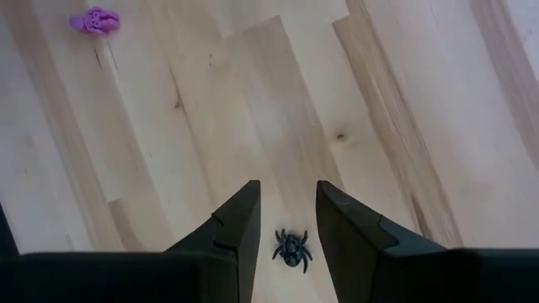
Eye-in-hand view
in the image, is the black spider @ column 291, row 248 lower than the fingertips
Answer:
Yes.
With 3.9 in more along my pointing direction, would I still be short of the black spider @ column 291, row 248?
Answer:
No
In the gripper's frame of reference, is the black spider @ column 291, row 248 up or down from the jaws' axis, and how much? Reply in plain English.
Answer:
The black spider @ column 291, row 248 is 3.0 in down.
